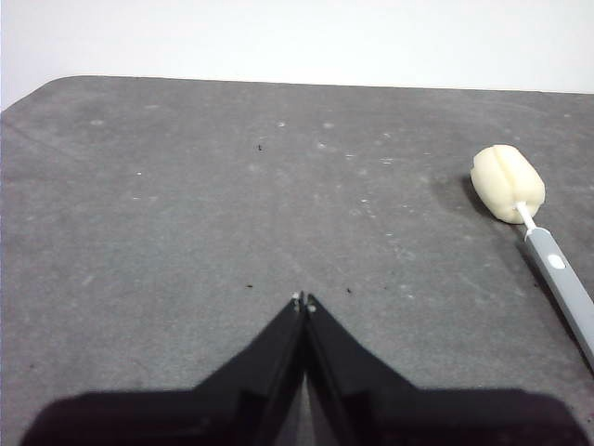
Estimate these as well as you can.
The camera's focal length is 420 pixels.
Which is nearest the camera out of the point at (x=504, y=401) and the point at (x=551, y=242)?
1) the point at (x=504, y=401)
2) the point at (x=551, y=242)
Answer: 1) the point at (x=504, y=401)
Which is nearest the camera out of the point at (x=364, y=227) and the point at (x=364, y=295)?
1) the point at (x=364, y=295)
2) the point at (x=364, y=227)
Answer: 1) the point at (x=364, y=295)
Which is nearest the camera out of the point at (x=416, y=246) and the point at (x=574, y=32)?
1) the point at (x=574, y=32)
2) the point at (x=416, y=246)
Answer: 2) the point at (x=416, y=246)
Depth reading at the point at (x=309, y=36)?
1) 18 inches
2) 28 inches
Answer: 2) 28 inches
